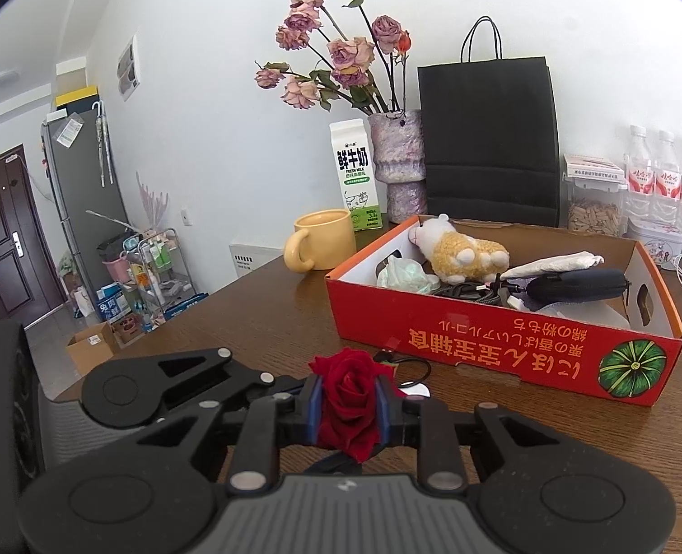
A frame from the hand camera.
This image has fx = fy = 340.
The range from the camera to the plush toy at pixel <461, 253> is 14 inches.
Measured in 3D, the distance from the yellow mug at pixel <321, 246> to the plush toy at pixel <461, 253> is 9 inches.
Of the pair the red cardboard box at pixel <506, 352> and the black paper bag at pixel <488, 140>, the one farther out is the black paper bag.
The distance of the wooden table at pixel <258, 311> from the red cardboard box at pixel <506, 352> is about 13 inches.
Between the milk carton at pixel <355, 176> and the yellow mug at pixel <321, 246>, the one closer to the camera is the yellow mug.
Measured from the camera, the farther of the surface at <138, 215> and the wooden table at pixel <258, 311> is the surface at <138, 215>.
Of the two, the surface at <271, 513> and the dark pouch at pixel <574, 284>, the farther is the dark pouch at pixel <574, 284>.
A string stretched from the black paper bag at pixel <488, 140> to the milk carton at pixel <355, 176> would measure 11 inches.
